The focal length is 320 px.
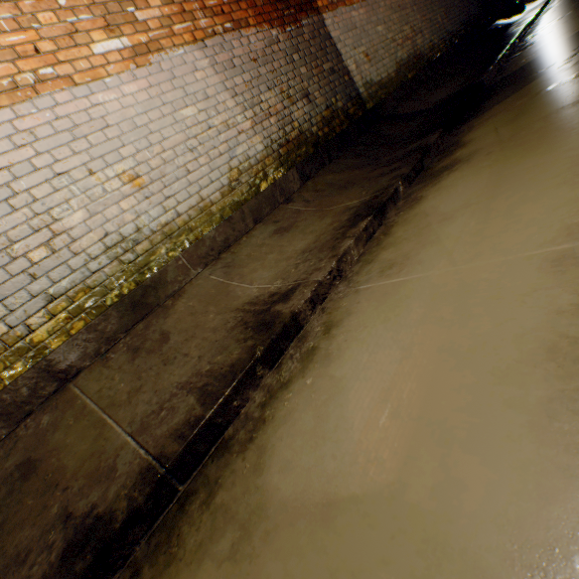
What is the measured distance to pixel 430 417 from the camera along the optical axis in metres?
0.89

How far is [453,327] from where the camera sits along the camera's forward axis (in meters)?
1.12

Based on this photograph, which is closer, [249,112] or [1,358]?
[1,358]

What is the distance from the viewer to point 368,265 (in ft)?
6.49

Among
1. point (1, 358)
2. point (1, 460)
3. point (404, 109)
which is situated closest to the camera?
point (1, 460)

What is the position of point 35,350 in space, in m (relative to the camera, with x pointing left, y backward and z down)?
(1.78, -2.20, 0.42)

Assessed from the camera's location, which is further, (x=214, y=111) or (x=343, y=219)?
(x=214, y=111)

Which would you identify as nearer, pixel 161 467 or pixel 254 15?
pixel 161 467

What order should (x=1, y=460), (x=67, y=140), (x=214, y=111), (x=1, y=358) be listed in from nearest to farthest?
(x=1, y=460) < (x=1, y=358) < (x=67, y=140) < (x=214, y=111)

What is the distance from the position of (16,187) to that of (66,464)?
6.35 feet

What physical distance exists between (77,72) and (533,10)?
1309cm

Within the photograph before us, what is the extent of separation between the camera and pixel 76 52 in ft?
8.58

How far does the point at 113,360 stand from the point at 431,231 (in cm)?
224

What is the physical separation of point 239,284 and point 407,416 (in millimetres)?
1832

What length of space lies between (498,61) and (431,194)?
4865 millimetres

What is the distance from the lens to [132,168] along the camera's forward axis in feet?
9.15

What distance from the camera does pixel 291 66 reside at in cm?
429

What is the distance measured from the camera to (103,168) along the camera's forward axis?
2.64 m

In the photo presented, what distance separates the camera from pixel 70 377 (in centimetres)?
221

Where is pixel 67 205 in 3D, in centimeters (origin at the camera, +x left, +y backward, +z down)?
(173, -244, -66)

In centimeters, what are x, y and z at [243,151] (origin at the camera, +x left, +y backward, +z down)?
(52, -358, -157)

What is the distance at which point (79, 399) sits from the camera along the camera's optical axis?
202cm

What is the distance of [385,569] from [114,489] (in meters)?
1.18
